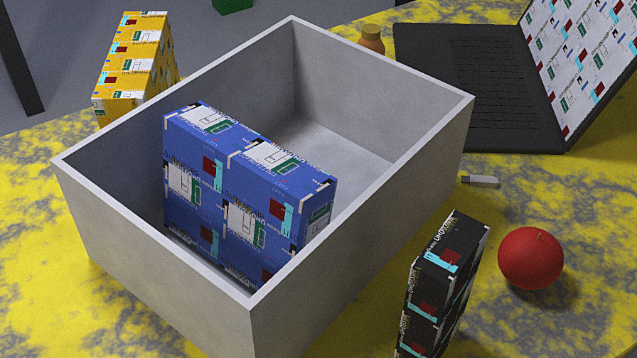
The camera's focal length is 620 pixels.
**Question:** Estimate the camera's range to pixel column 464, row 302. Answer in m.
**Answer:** 0.671 m

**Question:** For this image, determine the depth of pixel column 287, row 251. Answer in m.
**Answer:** 0.671 m

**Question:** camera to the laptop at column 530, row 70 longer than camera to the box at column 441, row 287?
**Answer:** yes

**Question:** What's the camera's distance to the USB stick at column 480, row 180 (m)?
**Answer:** 0.887 m

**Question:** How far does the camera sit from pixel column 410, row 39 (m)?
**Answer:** 1.143 m

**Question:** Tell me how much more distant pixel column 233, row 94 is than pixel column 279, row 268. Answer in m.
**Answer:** 0.169 m

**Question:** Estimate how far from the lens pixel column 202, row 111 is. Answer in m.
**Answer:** 0.738 m

